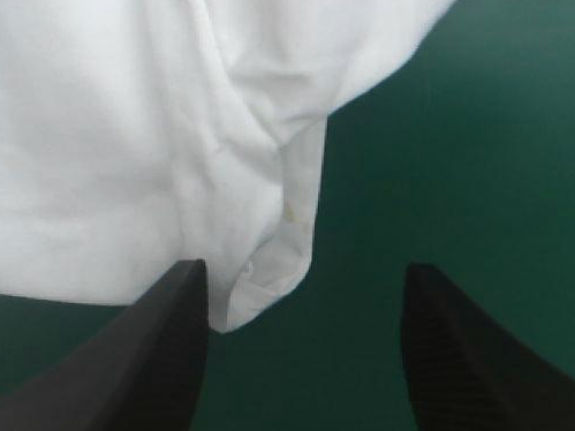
### Forward distance along the gripper's axis, fingertips to the T-shirt at <266, 277>?
A. 29 mm
B. 14 mm
A

### Could you tell me how far to the left or right the T-shirt at <266, 277> is from the fingers?
10 mm left

